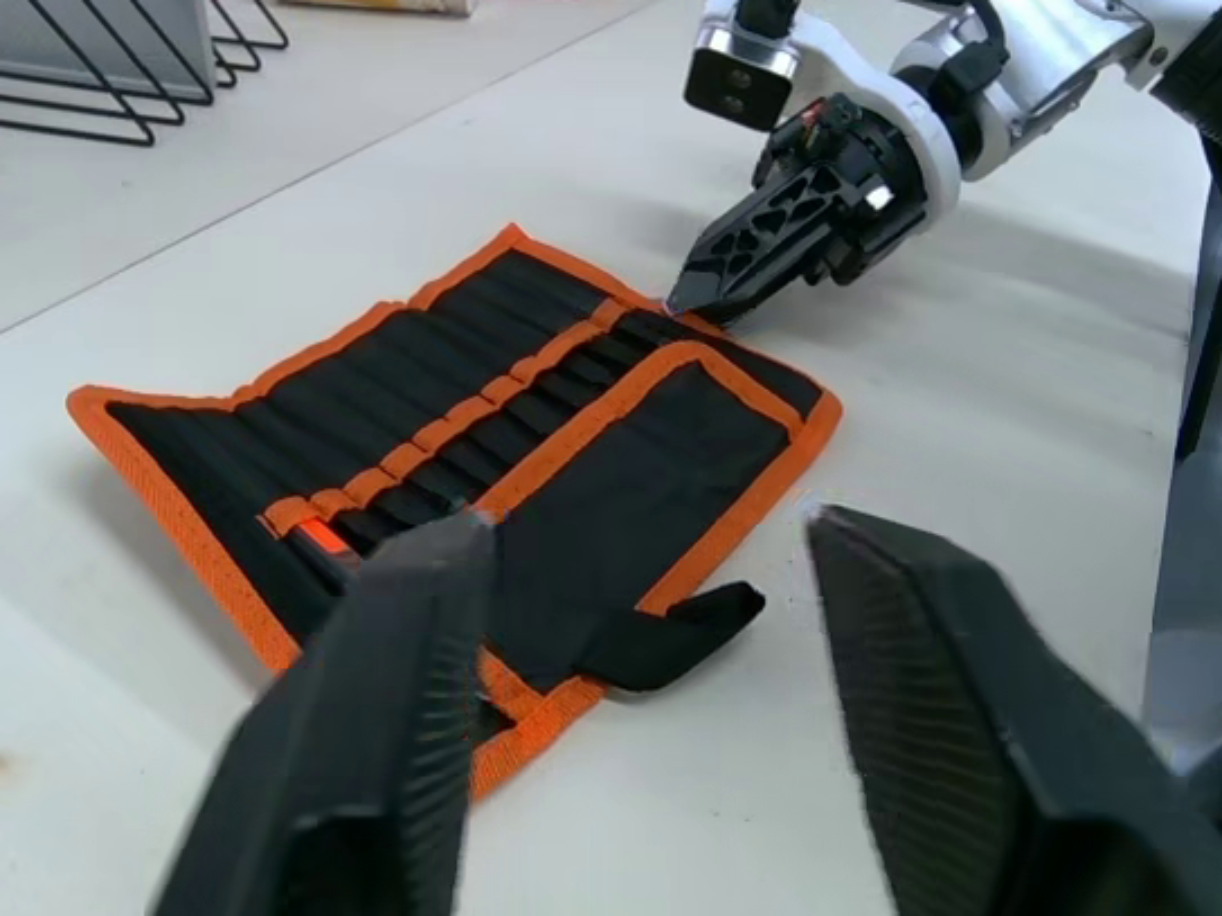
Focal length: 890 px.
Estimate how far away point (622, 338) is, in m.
0.331
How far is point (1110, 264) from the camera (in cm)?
39.8
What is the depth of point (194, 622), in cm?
22.5
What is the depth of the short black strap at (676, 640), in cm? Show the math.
Actual span ≈ 4.8 cm
Edges: (576, 666), (751, 622)
Apparent span = √((751 - 576)² + (666 - 622)²) = 180 px
Distance = focal length · actual span / apparent span = 890 · 4.8 / 180 = 23.7 cm
